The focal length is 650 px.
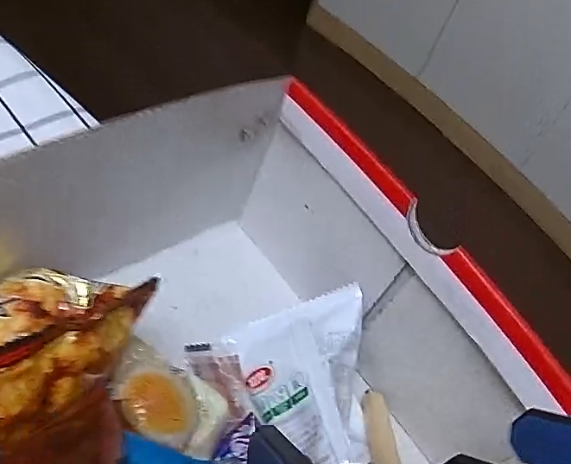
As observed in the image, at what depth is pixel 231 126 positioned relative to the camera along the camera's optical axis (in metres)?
0.297

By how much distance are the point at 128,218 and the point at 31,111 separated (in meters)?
0.138

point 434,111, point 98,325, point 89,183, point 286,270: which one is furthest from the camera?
point 434,111

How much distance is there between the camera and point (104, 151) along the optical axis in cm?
25.0

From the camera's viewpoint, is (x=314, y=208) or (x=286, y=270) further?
(x=286, y=270)

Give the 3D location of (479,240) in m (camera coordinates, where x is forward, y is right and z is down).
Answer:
(1.609, 0.502, 0.015)

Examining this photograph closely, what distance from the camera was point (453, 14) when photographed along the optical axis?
64.52 inches

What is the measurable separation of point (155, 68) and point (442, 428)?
57.90 inches

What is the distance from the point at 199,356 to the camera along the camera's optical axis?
1.000 ft

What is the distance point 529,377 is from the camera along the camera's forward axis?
251mm

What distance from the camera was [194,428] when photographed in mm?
256

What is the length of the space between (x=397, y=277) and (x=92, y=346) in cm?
14.1

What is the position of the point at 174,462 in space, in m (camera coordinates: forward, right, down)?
(0.218, -0.038, 0.082)

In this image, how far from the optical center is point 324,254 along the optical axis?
0.325 m

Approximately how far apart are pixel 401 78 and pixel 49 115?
1583 mm

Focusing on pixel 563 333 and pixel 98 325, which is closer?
pixel 98 325

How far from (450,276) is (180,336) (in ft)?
0.439

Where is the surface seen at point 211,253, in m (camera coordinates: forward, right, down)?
(0.350, -0.040, 0.012)

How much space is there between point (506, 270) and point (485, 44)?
22.74 inches

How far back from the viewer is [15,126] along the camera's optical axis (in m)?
0.364

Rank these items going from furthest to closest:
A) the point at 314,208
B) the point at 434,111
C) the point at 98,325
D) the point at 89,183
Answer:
the point at 434,111, the point at 314,208, the point at 89,183, the point at 98,325

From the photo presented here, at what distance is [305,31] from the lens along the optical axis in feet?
6.439

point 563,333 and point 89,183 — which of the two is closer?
point 89,183
